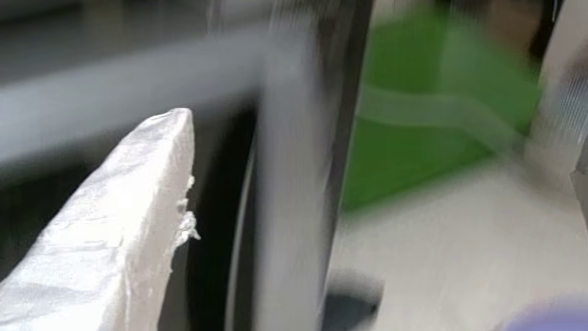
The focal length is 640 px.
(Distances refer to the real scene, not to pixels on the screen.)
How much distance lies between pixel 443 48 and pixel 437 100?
0.12 meters

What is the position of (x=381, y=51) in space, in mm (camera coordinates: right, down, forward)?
(104, -136, 750)

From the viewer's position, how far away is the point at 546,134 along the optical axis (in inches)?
22.96

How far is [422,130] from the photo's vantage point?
636 mm

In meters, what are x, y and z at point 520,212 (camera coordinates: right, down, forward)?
(0.210, 0.043, 0.582)

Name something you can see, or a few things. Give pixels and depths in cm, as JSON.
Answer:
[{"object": "green tray", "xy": [442, 99], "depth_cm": 68.2}]

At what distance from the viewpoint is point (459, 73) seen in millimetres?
727

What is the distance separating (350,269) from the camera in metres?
0.51

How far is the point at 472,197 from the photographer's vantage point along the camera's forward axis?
1.937 feet

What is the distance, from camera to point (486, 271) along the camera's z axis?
1.710 feet

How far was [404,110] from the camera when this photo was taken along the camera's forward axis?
2.157 ft

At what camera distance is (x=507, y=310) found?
1.610 feet

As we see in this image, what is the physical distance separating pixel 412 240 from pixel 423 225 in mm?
24
